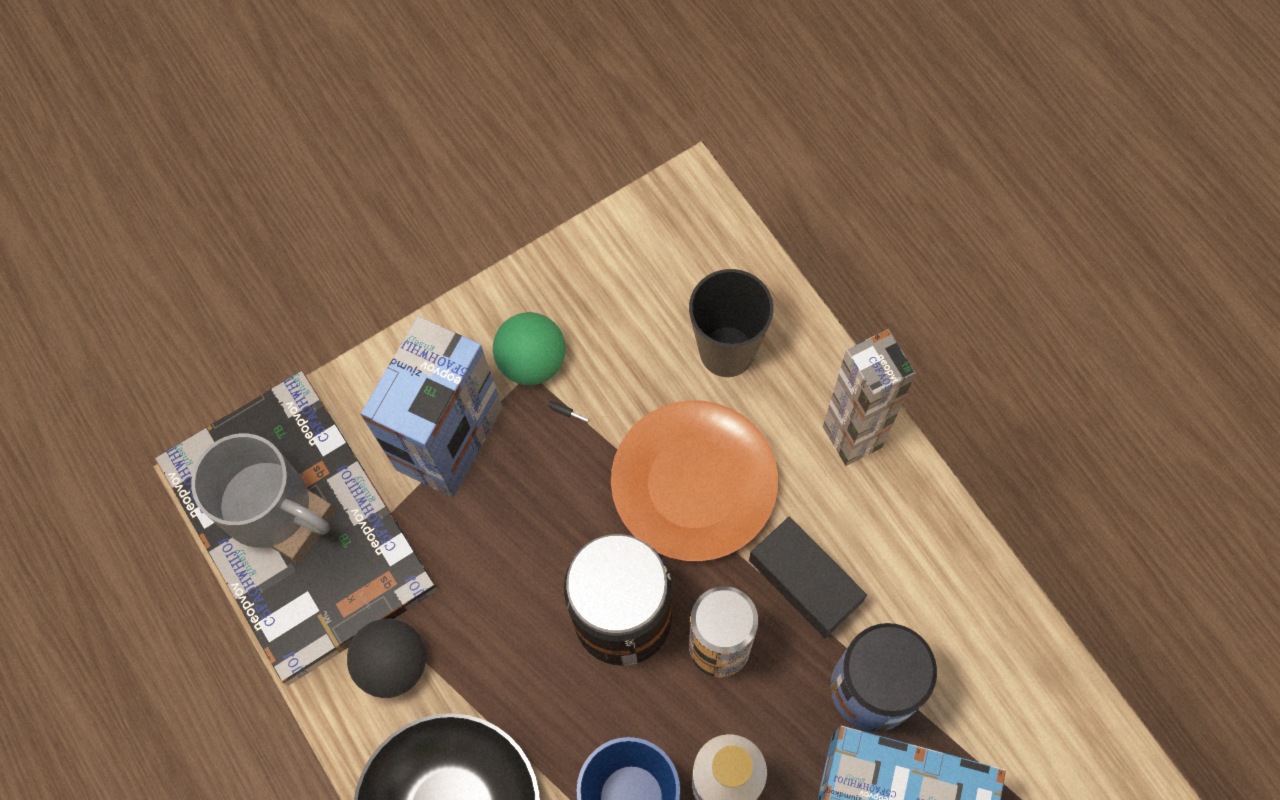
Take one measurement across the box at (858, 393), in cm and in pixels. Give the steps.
True size ≈ 5.7 cm
Edge pixels: (836, 383), (898, 411)
Apparent size = √((898 - 836)² + (411 - 383)²) = 68 px
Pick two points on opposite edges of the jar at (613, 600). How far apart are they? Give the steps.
True size ≈ 8.3 cm
Edge pixels: (565, 600), (671, 600)
Apparent size = 671 - 565 = 106 px
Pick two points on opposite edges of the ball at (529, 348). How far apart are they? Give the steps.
True size ≈ 6.5 cm
Edge pixels: (529, 312), (529, 384)
Apparent size = 384 - 312 = 72 px
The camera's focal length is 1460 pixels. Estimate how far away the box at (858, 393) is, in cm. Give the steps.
Distance = focal length · true size / apparent size = 1460 · 5.7 / 68 = 122.4 cm
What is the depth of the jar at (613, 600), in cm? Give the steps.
Distance = focal length · true size / apparent size = 1460 · 8.3 / 106 = 114.3 cm
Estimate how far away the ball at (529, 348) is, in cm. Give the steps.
Distance = focal length · true size / apparent size = 1460 · 6.5 / 72 = 131.8 cm
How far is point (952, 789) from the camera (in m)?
1.16
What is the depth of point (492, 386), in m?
1.29
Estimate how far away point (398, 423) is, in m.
1.18
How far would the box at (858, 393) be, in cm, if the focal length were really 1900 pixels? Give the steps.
Distance = focal length · true size / apparent size = 1900 · 5.7 / 68 = 159.3 cm
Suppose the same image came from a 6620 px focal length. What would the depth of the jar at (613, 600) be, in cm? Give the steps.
Distance = focal length · true size / apparent size = 6620 · 8.3 / 106 = 518.4 cm
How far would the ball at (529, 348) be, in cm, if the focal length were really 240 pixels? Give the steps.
Distance = focal length · true size / apparent size = 240 · 6.5 / 72 = 21.7 cm
